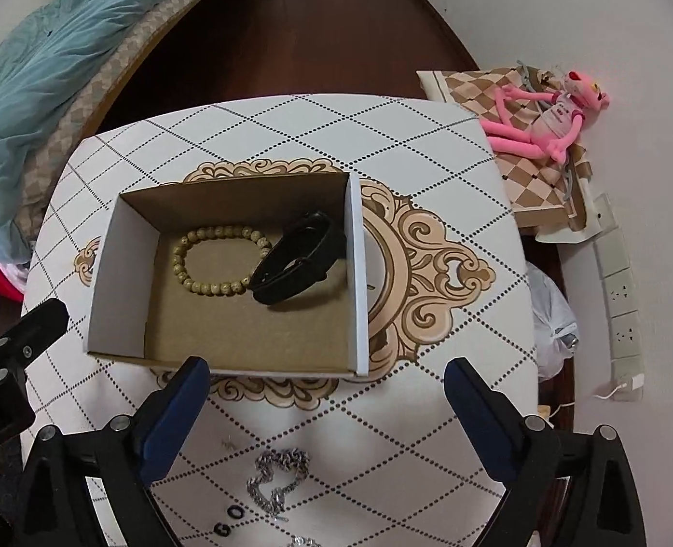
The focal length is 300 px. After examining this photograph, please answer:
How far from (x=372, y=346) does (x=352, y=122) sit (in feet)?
0.73

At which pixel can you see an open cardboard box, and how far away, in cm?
[121,277], 18.3 cm

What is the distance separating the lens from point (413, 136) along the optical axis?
27.8 centimetres

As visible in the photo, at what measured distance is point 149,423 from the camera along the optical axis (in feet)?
0.21

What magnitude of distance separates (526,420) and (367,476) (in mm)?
163

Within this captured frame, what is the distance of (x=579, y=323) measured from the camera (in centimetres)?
54.1

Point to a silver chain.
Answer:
[276, 475]

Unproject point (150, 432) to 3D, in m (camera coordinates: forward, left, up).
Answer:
(0.061, 0.050, -0.043)

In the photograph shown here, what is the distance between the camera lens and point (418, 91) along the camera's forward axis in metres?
0.94

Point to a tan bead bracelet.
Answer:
(213, 288)

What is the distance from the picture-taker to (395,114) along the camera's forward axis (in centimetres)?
28.8

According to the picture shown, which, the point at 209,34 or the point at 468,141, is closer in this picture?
the point at 468,141

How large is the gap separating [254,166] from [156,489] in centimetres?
31.3

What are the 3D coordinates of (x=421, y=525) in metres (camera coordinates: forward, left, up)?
(0.167, -0.070, -0.200)

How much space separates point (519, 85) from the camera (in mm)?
570

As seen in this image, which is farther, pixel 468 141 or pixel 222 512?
pixel 468 141

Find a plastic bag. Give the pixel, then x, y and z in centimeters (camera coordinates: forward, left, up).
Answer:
[551, 321], at (49.5, -44.6, -9.6)

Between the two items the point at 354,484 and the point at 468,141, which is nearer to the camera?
the point at 354,484

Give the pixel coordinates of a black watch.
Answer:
[300, 258]

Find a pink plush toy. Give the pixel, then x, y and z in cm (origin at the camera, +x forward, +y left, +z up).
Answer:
(546, 118), at (48.2, -48.0, 35.2)

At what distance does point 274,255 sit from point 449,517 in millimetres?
259

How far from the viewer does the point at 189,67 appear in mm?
992

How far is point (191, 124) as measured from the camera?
28.6 centimetres
